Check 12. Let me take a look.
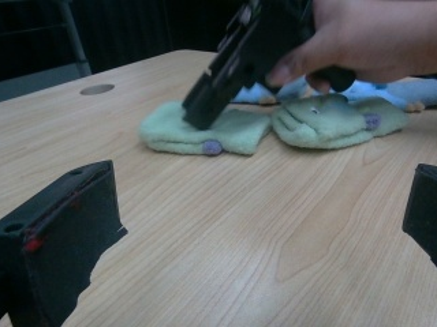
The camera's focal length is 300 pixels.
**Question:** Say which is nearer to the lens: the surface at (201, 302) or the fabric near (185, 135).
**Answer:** The surface at (201, 302).

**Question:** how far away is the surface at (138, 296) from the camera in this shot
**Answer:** 15.0 centimeters.

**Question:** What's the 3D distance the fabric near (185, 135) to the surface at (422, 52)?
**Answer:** 19.3 centimeters.

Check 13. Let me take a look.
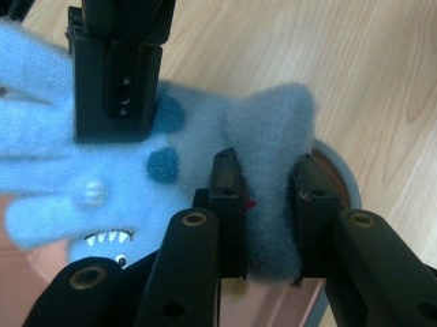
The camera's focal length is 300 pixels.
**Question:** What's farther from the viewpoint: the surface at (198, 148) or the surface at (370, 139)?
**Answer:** The surface at (370, 139).

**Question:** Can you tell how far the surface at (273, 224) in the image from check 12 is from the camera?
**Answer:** 18.2 centimeters.

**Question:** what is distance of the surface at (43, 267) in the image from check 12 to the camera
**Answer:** 6.2 centimeters.

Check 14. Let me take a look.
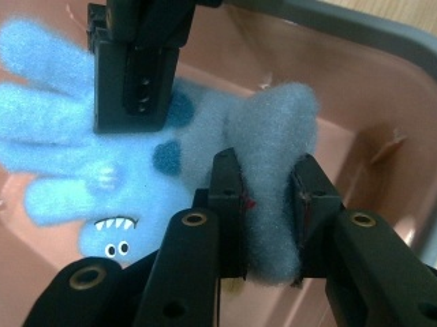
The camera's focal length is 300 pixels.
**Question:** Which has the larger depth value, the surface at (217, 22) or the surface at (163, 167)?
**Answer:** The surface at (217, 22).

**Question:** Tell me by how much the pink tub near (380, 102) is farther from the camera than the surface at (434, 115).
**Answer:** 3.1 centimeters.

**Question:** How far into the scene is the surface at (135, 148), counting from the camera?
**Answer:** 11.7 centimeters.

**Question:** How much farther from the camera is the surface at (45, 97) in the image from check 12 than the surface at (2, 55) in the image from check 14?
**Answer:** 34.4 centimeters.

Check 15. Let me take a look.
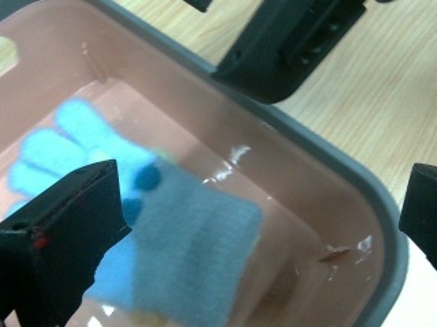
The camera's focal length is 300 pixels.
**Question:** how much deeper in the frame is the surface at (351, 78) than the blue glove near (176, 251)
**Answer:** 10.9 centimeters.

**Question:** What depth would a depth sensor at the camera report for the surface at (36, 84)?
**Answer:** 23.6 centimeters.

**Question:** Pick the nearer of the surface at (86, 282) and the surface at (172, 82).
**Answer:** The surface at (86, 282).

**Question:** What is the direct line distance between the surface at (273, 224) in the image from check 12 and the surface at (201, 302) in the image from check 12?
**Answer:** 6.5 centimeters.

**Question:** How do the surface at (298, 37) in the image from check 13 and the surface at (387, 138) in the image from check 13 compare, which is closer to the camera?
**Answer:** The surface at (387, 138) in the image from check 13.

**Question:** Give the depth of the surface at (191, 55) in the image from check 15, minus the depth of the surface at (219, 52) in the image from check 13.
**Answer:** -12.5 centimeters.

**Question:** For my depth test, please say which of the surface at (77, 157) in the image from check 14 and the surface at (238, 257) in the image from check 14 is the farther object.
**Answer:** The surface at (77, 157) in the image from check 14.

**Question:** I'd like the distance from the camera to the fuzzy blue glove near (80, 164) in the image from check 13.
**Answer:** 10.9 centimeters.

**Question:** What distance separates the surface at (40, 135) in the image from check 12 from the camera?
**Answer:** 32.8 centimeters.

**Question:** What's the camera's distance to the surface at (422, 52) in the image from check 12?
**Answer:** 20.7 centimeters.

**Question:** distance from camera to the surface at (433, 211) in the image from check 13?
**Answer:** 18.5 centimeters.

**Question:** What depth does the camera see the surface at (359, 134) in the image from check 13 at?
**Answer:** 21.5 centimeters.

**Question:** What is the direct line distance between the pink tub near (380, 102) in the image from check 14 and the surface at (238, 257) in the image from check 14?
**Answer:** 10.8 centimeters.

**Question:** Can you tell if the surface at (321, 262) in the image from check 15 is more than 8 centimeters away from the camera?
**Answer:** Yes.

